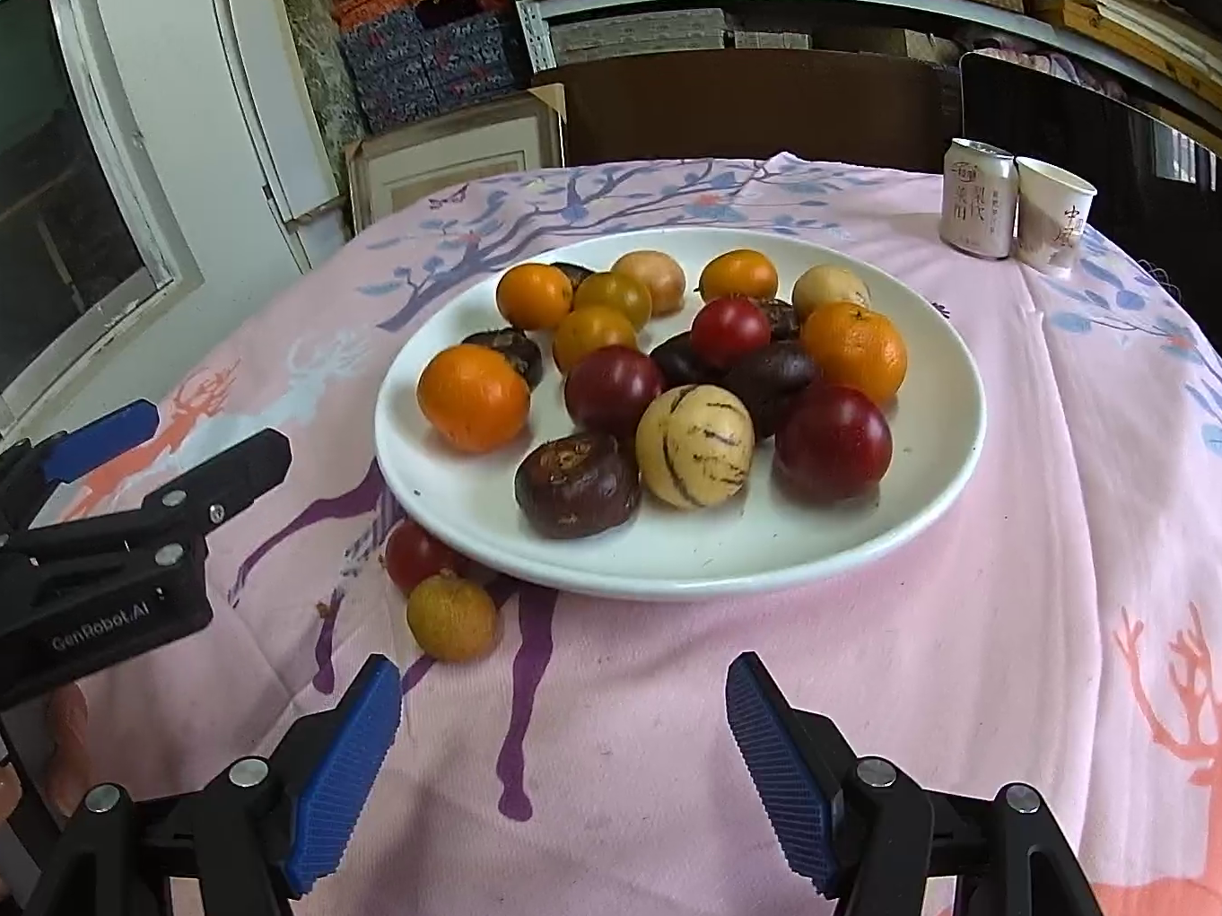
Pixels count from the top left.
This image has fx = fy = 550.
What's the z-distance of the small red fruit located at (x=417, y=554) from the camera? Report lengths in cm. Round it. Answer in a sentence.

The camera is separated from the small red fruit located at (x=417, y=554) by 18 cm.

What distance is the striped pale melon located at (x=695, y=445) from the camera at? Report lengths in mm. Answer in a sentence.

In camera coordinates, the striped pale melon located at (x=695, y=445) has a depth of 164 mm.

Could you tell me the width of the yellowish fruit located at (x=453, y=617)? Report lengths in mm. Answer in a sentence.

The yellowish fruit located at (x=453, y=617) is roughly 29 mm across.

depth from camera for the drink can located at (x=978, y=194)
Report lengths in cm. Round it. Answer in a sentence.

The range from the camera to the drink can located at (x=978, y=194) is 27 cm.

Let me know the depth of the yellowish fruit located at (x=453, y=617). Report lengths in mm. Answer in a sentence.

From the viewpoint of this photo, the yellowish fruit located at (x=453, y=617) is 162 mm away.

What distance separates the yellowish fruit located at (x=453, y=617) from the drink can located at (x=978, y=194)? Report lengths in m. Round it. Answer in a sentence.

The estimated distance from the drink can located at (x=978, y=194) to the yellowish fruit located at (x=453, y=617) is 0.45 m.

